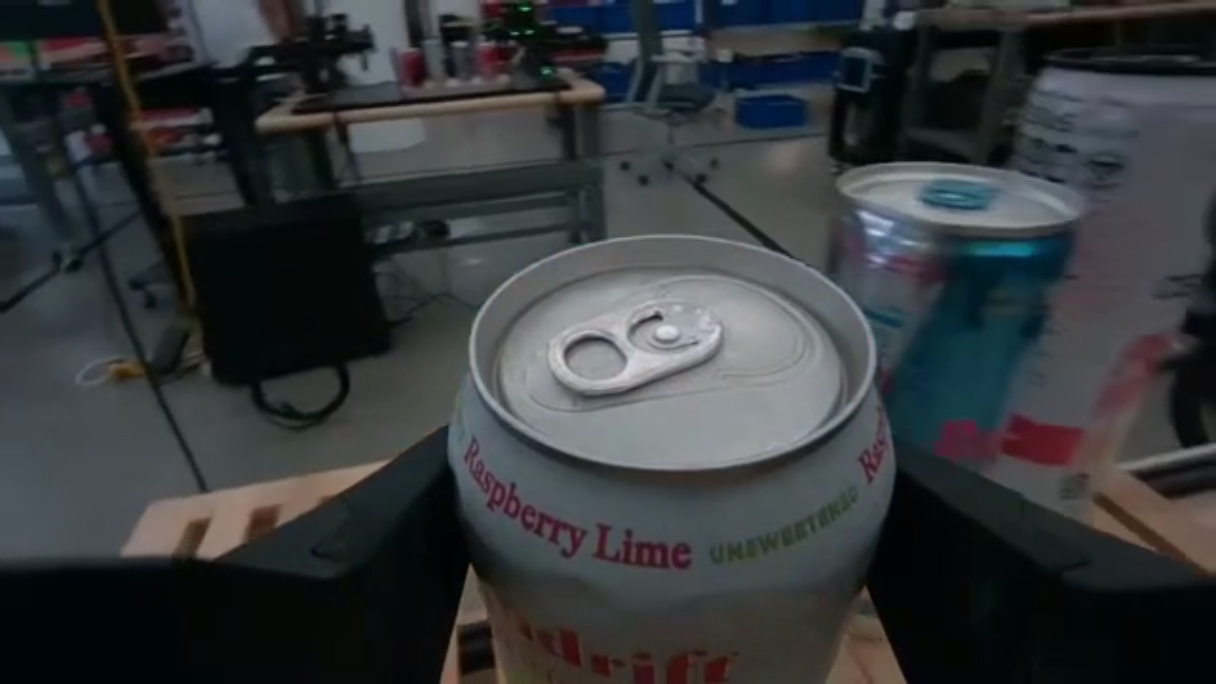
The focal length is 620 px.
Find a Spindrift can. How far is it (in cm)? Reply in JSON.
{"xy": [673, 462], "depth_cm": 7.3}
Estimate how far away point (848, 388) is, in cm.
8.2
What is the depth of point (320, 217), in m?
2.049
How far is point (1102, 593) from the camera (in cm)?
5.4
